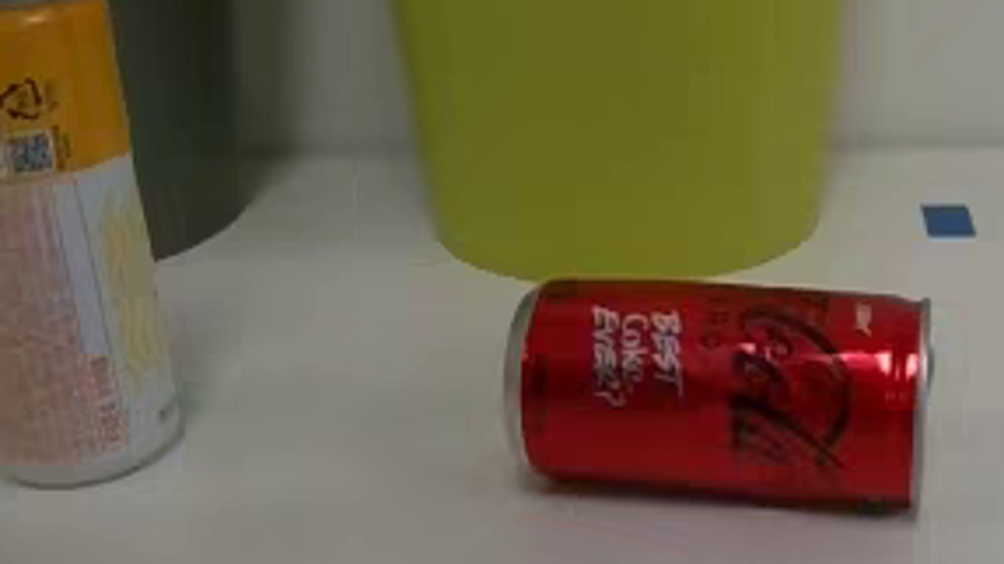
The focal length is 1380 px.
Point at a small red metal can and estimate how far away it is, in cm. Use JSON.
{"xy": [725, 397], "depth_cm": 33.4}
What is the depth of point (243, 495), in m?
0.370
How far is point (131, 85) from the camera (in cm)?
51.2
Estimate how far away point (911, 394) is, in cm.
32.6
